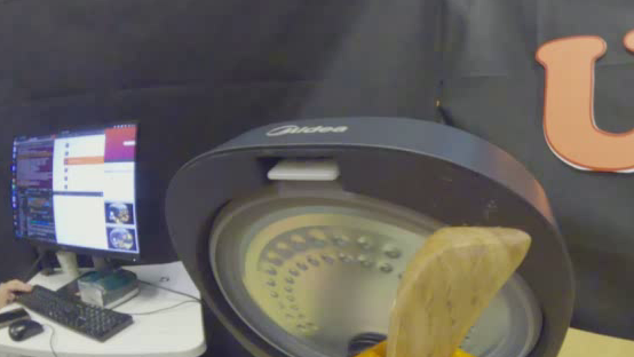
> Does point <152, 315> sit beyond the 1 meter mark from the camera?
no
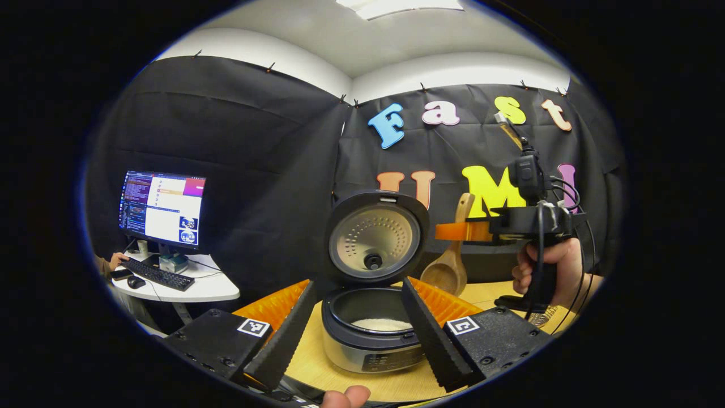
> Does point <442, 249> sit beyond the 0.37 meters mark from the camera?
yes
